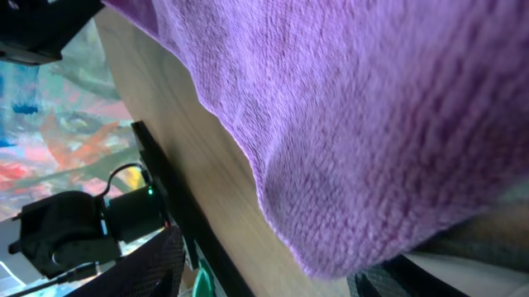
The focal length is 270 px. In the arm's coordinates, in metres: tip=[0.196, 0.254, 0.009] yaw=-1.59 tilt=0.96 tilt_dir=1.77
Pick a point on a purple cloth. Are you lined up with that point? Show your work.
Purple cloth: at (364, 91)
Spot straight below the gripper: (312, 214)
Gap right in the image: about 0.013 m
Gap up in the image: about 0.057 m
Image right, in the arm's axes = (cos(yaw), sin(yaw)) = (cos(-1.59), sin(-1.59)) = (-0.019, -1.000)
Image up, in the arm's axes = (-sin(yaw), cos(yaw)) = (1.000, -0.019)
Move = gap right * image right + gap up * image up = 0.013 * (-0.019, -1.000) + 0.057 * (1.000, -0.019) = (0.057, -0.014) m
Goal = tip + move = (0.196, 0.254) + (0.057, -0.014) = (0.253, 0.240) m
Length of the move = sqrt(0.057^2 + (-0.014)^2) = 0.059 m
Lined up (within 0.02 m)? 0.059 >= 0.02, so no
